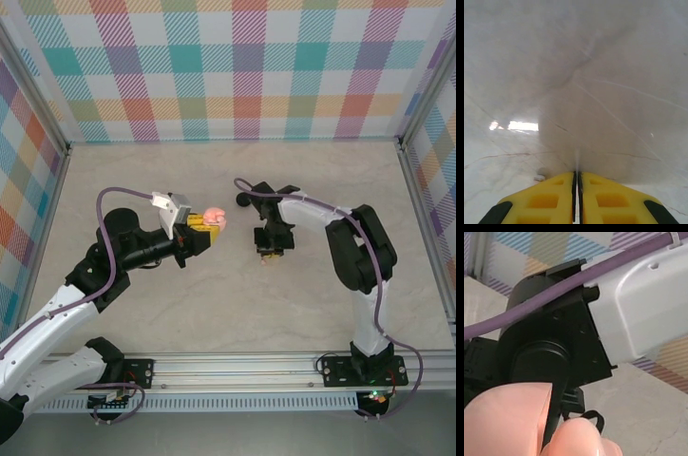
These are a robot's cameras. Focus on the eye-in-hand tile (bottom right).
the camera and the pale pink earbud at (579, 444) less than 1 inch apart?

No.

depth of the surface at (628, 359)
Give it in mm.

238 millimeters.

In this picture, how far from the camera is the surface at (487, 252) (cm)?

91.3 centimeters.

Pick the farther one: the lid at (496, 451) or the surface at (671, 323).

The surface at (671, 323).

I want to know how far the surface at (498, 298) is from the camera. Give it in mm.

830 millimeters.

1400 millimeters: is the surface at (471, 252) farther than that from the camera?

No.

